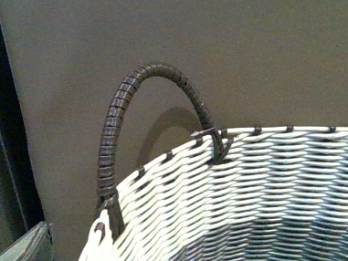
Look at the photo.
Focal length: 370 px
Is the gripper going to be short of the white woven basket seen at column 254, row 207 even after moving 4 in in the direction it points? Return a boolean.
true
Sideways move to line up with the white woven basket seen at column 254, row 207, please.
right 0.090 m
